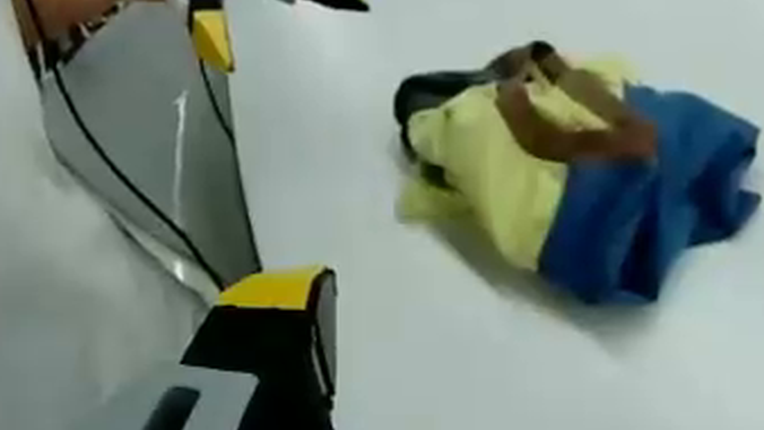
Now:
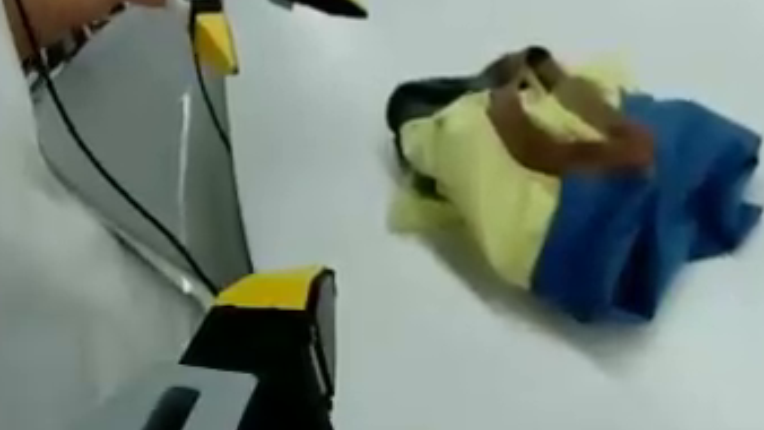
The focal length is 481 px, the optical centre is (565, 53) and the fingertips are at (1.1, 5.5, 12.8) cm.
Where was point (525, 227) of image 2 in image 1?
[532, 213]
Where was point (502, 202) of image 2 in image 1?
[510, 189]
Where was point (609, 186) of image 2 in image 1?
[612, 174]
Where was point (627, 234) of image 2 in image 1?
[631, 221]
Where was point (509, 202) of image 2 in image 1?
[517, 189]
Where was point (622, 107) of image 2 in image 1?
[626, 99]
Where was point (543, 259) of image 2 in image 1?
[549, 244]
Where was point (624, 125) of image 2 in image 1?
[628, 116]
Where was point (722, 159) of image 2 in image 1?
[722, 150]
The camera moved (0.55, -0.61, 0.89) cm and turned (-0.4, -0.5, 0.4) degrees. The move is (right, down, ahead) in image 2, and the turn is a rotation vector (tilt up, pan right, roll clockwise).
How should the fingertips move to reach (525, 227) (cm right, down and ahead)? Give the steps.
Match in image 1: (532, 213)
Lens distortion: too large to triangulate
Estimated depth ~ 21.5 cm
Right of the camera ~ -1.9 cm
Down from the camera ~ 8.1 cm
From the fingertips = (right, down, depth) - fingertips = (-1.9, 8.1, 21.5) - (1.1, 5.5, 12.8) = (-3.0, 2.6, 8.7) cm
If I closed now, would that point be between the fingertips? no
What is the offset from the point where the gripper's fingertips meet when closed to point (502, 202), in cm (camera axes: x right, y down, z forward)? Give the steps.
Match in image 1: (510, 189)
Lens distortion: too large to triangulate
Estimated depth ~ 22.2 cm
Right of the camera ~ -3.0 cm
Down from the camera ~ 7.1 cm
From the fingertips = (right, down, depth) - fingertips = (-3.0, 7.1, 22.2) - (1.1, 5.5, 12.8) = (-4.1, 1.6, 9.4) cm
If I closed now, would that point be between the fingertips? no
